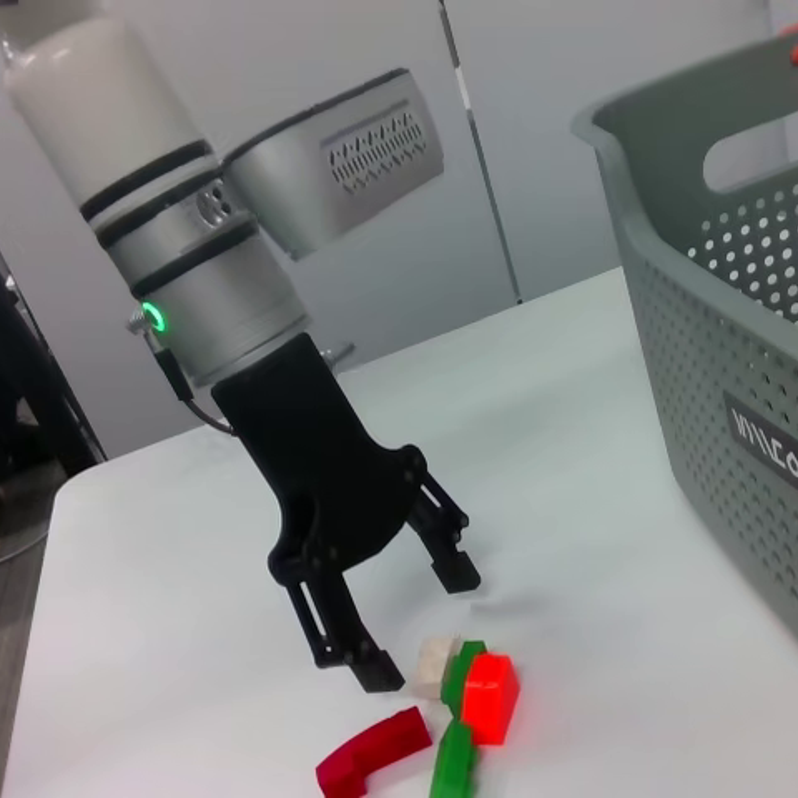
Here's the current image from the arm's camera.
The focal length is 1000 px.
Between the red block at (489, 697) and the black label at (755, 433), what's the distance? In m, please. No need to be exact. It's about 0.15 m.
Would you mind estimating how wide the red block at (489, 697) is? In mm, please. Approximately 21 mm.
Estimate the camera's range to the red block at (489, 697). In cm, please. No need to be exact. Close to 41 cm.
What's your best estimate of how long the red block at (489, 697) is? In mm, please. Around 35 mm, longest side.
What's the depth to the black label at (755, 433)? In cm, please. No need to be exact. 36 cm, roughly.
